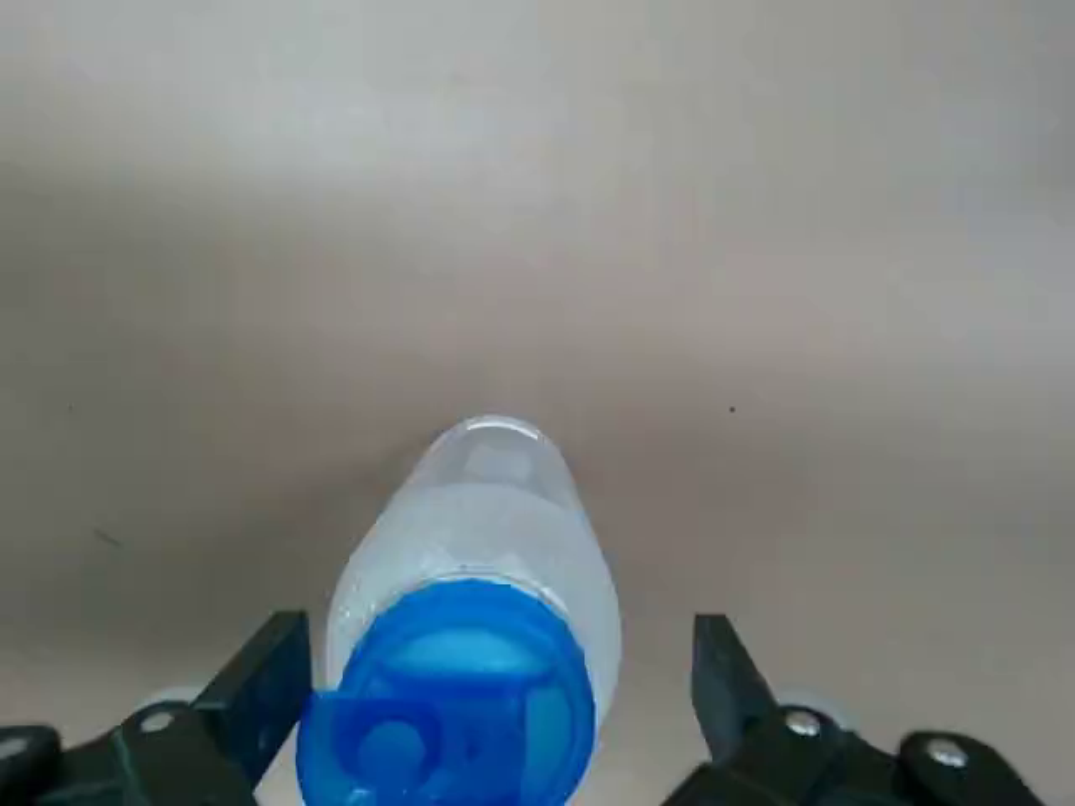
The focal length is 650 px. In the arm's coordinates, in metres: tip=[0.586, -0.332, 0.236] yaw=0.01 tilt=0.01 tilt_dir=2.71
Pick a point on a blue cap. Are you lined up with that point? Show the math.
Blue cap: at (461, 706)
Where the gripper would land: (505, 623)
Offset right in the image ~ -0.006 m
Offset up in the image ~ 0.000 m
Image right, in the arm's axes = (cos(yaw), sin(yaw)) = (cos(0.01), sin(0.01)) = (1.000, 0.010)
Image up, in the arm's axes = (-sin(yaw), cos(yaw)) = (-0.010, 1.000)
Move = offset right * image right + offset up * image up = -0.006 * (1.000, 0.010) + 0.000 * (-0.010, 1.000) = (-0.006, 0.000) m
Target = tip + move = (0.586, -0.332) + (-0.006, 0.000) = (0.580, -0.332) m
Length of the move = sqrt((-0.006)**2 + 0.000**2) = 0.006 m
Lined up (within 0.02 m)? 0.006 < 0.02, so yes
